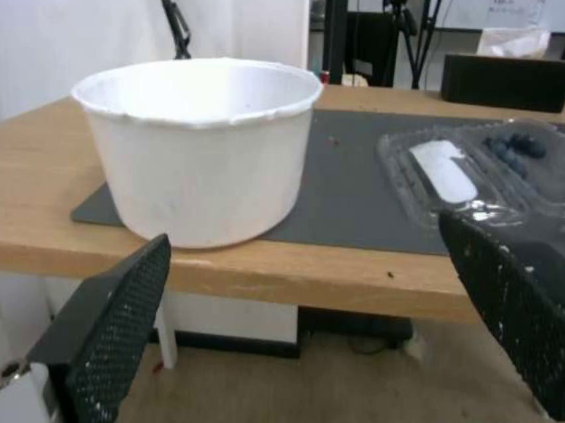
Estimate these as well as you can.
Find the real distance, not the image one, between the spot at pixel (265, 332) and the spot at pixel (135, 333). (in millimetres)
1117 millimetres.
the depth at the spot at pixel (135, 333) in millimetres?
91 millimetres.
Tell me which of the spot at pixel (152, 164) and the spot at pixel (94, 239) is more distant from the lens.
The spot at pixel (94, 239).
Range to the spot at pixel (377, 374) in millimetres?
1137 millimetres.
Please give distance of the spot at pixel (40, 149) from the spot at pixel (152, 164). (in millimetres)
318 millimetres.
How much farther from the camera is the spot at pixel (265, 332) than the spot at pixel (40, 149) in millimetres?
737 millimetres.
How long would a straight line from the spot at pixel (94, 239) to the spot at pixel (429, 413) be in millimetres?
1095 millimetres.
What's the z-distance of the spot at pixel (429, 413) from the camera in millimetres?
1039 millimetres.
